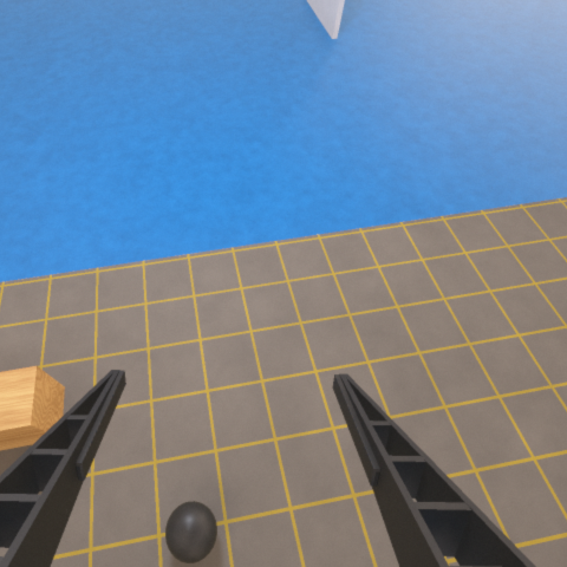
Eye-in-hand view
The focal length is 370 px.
you need to point at the ball at pixel (190, 532) - up or down in your camera picture?
down

How far laterally do the gripper fingers have to travel to be aligned with the ball at pixel (190, 532)?
left 3.0 cm

Point (184, 441) - right of the hand or not?
no

How far off is point (533, 471) from the fingertips in each gripper direction?
right 27.0 cm, down 19.8 cm, forward 13.4 cm

